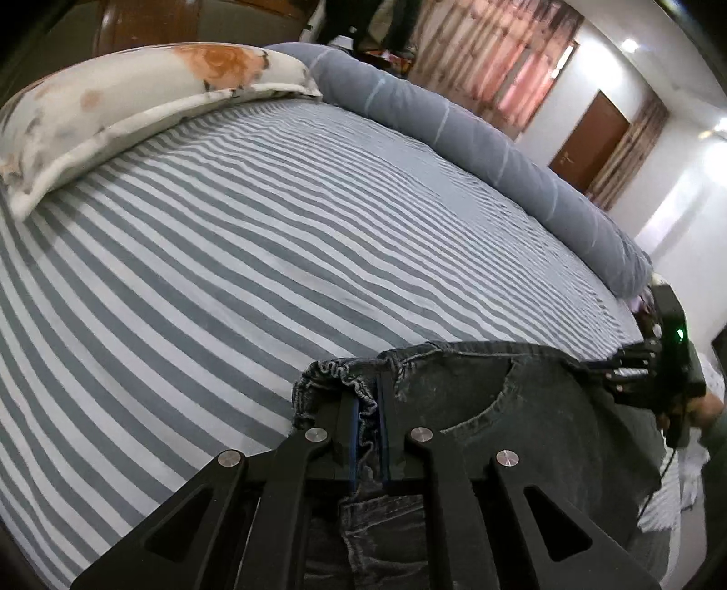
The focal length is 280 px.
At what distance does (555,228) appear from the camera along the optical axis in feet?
2.188

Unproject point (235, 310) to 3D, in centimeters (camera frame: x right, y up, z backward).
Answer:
(-7.1, -0.2, -14.3)

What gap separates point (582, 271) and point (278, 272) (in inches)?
30.83

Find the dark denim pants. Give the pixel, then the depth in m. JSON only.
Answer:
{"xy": [522, 409], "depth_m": 0.166}

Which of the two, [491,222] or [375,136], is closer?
[491,222]

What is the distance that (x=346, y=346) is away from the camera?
0.159 metres

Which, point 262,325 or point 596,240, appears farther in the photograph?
point 596,240

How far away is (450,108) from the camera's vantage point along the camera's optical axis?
592mm

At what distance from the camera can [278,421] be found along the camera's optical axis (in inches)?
4.59

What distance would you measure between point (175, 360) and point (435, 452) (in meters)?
0.120

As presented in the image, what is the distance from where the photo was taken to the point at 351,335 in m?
0.165

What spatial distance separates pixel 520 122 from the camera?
2216mm

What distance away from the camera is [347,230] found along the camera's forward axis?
9.04 inches

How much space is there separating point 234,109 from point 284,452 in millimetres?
481

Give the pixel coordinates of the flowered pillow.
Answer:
(136, 105)

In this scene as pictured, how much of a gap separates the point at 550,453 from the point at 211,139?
0.453 m

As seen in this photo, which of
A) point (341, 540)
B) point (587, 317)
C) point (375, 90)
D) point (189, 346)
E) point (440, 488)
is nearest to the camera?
point (440, 488)

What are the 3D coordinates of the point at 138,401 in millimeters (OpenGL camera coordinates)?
(-102, -44, -90)

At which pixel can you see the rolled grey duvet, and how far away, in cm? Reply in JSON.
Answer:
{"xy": [477, 149], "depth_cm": 60.7}

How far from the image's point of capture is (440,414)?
0.460 ft

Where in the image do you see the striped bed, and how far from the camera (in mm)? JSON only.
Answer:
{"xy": [254, 254], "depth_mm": 172}
